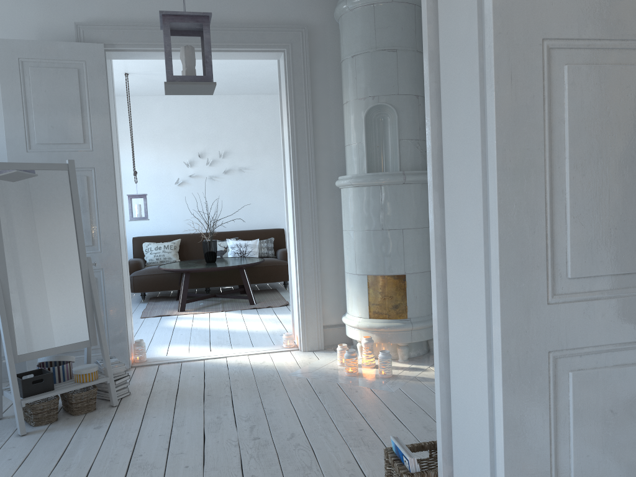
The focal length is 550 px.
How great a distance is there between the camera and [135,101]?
776cm

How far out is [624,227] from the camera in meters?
1.31

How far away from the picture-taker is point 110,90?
13.3 feet

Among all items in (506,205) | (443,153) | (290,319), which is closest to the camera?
(506,205)

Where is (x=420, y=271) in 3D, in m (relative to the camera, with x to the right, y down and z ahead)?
(0.72, 0.16, 3.88)

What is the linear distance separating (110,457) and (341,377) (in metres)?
1.54

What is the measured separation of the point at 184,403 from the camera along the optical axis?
3.30 m

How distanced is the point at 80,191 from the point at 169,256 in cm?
370

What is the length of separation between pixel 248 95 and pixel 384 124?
461 centimetres

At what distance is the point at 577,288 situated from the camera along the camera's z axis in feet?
4.29

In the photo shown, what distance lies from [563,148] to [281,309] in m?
5.08

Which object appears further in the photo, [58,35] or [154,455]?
[58,35]

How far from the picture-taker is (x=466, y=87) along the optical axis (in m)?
1.37

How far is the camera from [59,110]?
379 cm

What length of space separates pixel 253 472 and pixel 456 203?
61.5 inches

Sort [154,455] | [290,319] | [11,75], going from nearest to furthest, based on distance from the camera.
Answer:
1. [154,455]
2. [11,75]
3. [290,319]

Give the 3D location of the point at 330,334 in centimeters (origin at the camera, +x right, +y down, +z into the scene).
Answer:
(10, 69, 441)

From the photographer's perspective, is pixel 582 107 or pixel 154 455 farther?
pixel 154 455

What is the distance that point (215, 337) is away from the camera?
498 centimetres

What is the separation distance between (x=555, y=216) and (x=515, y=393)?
1.39 ft

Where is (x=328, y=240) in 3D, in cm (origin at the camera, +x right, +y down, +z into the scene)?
(9, -6, 437)

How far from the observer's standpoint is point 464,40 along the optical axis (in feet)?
4.48

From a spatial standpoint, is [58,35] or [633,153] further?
[58,35]
